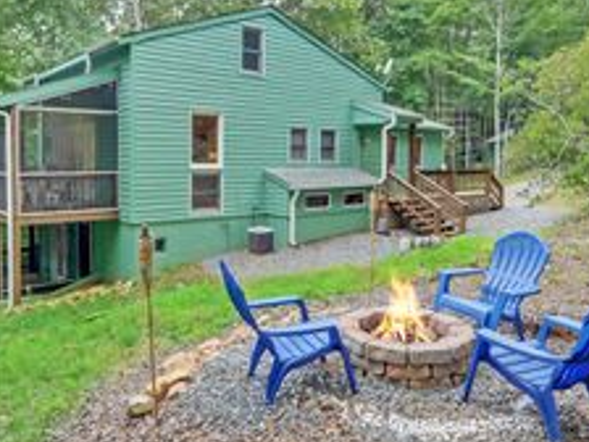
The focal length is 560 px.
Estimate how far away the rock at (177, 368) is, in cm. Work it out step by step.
Opposite edges: (160, 366), (195, 366)
Real size: about 31.2 cm
Apparent size = 195 - 160 = 35 px
Depth = focal length * real size / apparent size = 560 * 31.2 / 35 = 499.2 cm
